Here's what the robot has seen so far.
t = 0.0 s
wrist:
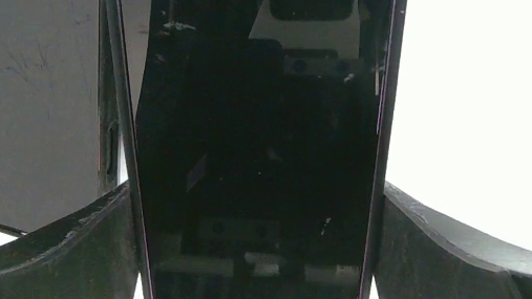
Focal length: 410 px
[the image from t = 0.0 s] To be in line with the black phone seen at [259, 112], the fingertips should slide 0.1 centimeters to the right.
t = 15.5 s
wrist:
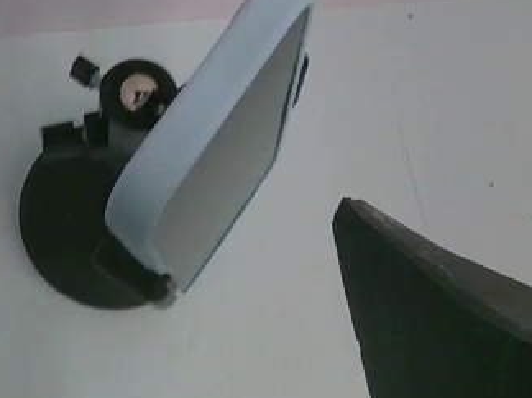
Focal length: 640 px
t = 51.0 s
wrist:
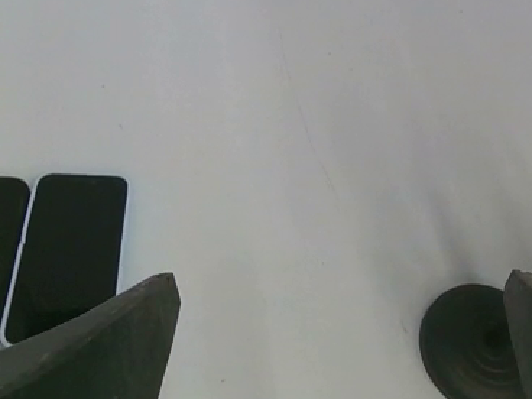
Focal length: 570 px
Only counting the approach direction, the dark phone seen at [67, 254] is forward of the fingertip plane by 16.1 centimeters.
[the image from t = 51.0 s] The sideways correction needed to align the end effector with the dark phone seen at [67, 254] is 20.7 centimeters to the left.
